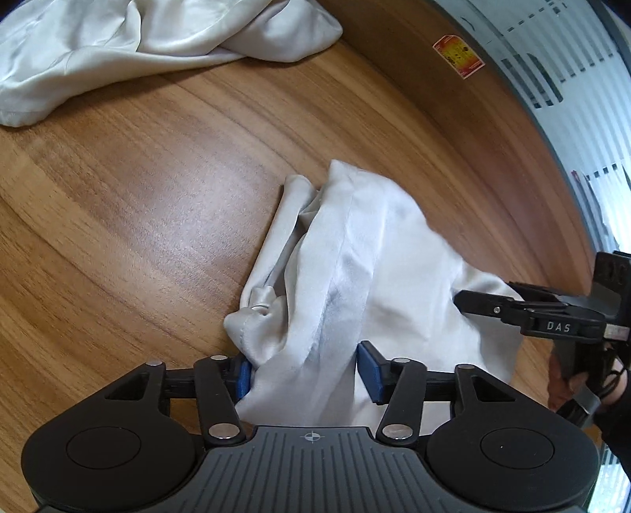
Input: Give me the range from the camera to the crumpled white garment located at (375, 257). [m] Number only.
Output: 0.159
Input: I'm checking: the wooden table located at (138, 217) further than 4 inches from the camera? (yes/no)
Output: yes
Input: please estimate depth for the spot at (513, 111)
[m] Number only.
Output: 0.286
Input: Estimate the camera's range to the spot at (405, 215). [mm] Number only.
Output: 179
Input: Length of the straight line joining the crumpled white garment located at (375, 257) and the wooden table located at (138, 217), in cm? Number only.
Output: 14.1
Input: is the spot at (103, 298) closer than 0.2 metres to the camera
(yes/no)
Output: yes
